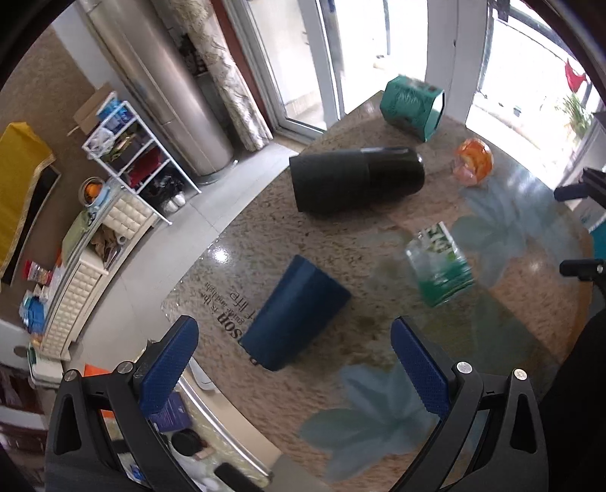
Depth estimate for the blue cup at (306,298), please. ~218 mm.
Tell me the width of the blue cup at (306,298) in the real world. ~63 mm.
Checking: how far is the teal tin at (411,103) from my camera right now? ~292 mm.
